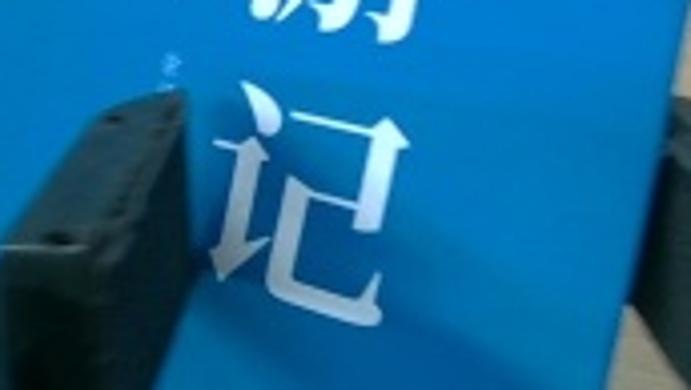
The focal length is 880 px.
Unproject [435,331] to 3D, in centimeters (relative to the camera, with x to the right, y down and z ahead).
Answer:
(1.0, 1.4, 9.5)

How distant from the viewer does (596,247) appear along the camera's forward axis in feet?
0.29

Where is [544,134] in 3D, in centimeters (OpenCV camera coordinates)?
(2.0, -0.6, 8.8)

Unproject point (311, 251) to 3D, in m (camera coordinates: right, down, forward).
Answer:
(-0.004, 0.006, 0.098)

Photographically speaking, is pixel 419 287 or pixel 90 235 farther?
pixel 419 287

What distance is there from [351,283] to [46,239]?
3.7 cm

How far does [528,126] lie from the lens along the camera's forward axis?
88 millimetres

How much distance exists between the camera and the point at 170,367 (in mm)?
105

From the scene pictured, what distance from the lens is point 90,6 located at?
0.12 meters

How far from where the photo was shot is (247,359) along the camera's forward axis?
102mm

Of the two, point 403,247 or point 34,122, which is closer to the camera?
point 403,247

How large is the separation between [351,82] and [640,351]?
0.12 meters

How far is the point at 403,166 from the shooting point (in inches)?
3.65

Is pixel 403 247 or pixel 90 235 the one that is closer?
pixel 90 235

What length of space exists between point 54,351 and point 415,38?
0.151 ft

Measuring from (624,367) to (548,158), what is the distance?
110mm

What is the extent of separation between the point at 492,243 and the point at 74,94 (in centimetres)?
6.4

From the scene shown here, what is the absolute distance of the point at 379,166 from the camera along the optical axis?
94mm

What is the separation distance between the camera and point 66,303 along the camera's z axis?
0.225ft

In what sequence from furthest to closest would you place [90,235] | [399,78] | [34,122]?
[34,122] → [399,78] → [90,235]

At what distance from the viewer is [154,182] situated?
0.261 ft

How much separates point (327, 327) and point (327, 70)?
30 mm

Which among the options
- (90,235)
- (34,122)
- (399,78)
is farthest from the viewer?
(34,122)
